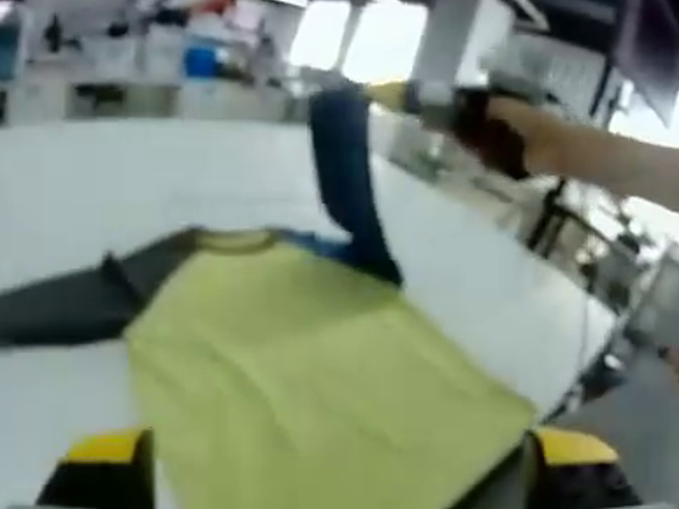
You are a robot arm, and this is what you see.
Relative to the camera, the spot at pixel (241, 234) sits at a depth of 0.524 m.
Looking through the camera, the spot at pixel (504, 495) is about 0.261 m away.
The z-distance from the camera to the spot at pixel (337, 99) is 0.370 m.
The camera sees the spot at pixel (209, 332) at a depth of 0.341 m.
Along the camera's viewing axis, the spot at pixel (376, 60) is 6.135 m out.
Taking depth into account, the spot at pixel (337, 99) and the spot at pixel (209, 332) are 0.270 m apart.
